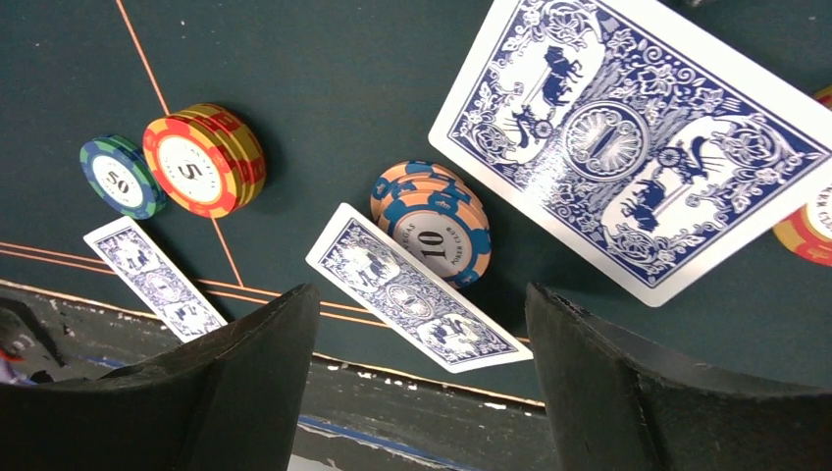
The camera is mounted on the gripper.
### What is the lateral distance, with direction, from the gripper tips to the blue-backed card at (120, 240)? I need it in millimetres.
Left: 163 millimetres.

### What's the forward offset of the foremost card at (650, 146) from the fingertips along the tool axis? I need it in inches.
0.3 inches.

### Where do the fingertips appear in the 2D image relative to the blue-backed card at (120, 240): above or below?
Below.

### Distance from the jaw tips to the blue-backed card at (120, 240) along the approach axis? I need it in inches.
3.0 inches.

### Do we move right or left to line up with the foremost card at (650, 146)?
Right.

